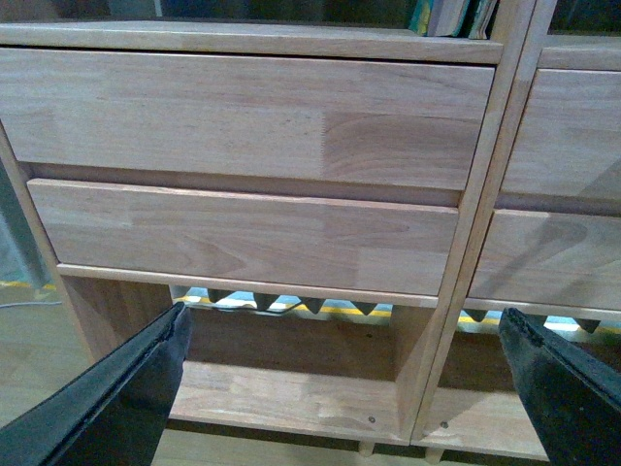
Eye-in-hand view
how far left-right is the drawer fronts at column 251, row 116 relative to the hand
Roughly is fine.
The arm's lateral step to align the jaws with the drawer fronts at column 251, row 116 is 71 millimeters left.
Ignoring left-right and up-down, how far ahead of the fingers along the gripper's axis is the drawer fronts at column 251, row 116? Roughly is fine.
The along-axis distance from the fingertips to the drawer fronts at column 251, row 116 works out to 347 millimeters.
